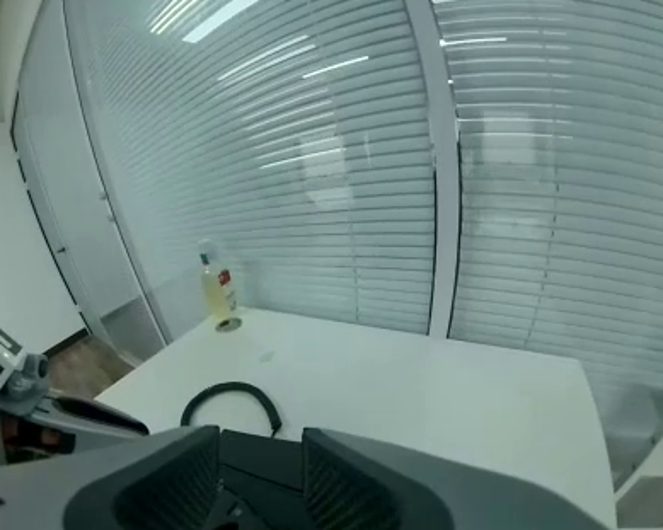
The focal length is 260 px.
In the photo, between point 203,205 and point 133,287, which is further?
point 133,287

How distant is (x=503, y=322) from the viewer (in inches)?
17.35

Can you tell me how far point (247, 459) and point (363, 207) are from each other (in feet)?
1.42

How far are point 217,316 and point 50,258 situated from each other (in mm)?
2745

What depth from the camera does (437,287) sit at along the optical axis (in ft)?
1.44

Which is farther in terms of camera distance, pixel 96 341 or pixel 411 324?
pixel 96 341

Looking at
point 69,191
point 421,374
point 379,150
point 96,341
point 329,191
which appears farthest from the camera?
point 96,341

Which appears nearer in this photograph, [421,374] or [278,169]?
[421,374]

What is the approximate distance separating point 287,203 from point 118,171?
702mm

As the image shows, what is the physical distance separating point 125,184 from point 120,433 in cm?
91.7

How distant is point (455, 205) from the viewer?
15.18 inches

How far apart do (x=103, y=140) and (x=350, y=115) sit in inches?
35.45

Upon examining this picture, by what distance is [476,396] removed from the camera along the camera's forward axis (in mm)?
332

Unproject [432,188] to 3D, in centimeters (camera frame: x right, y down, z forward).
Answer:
(16.7, -12.7, 43.0)

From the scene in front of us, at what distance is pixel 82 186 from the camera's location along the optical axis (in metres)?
0.83

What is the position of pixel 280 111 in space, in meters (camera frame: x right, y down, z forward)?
(-0.086, -0.300, 0.469)

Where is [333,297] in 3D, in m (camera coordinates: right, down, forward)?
(0.005, 0.072, 0.579)

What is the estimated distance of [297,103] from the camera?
45.2 centimetres

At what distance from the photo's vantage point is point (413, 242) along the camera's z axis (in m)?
0.47

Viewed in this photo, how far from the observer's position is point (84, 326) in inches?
76.52

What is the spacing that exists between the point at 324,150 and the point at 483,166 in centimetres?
26.3

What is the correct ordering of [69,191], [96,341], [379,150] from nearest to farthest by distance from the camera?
[379,150], [69,191], [96,341]

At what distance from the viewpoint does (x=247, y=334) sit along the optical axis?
1.715 ft
